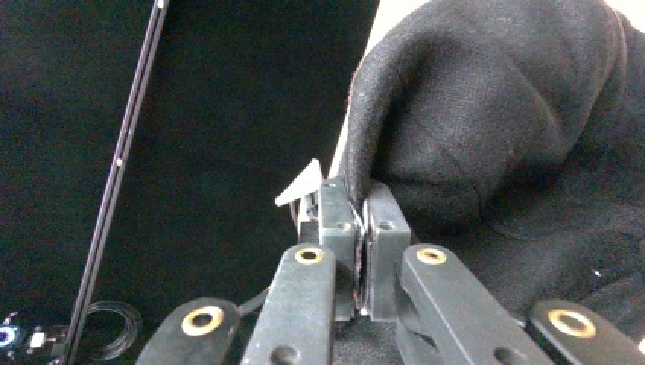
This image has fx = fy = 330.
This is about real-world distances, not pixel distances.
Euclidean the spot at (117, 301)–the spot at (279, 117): 95.2 cm.
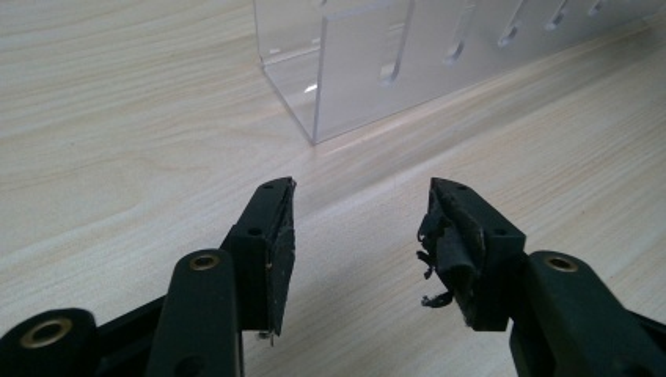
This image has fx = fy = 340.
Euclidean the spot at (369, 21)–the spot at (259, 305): 10.4 cm.
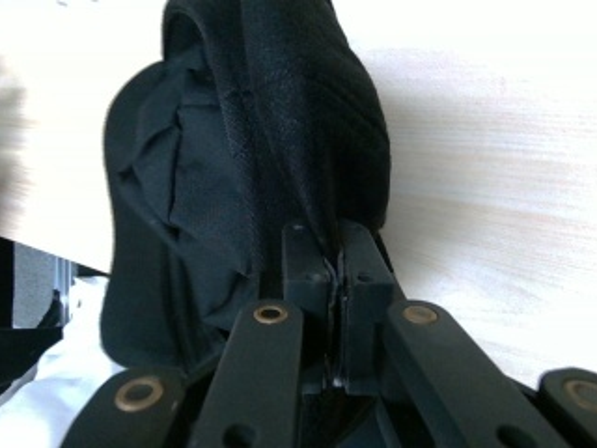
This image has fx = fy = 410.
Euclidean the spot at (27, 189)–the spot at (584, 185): 48.8 cm.
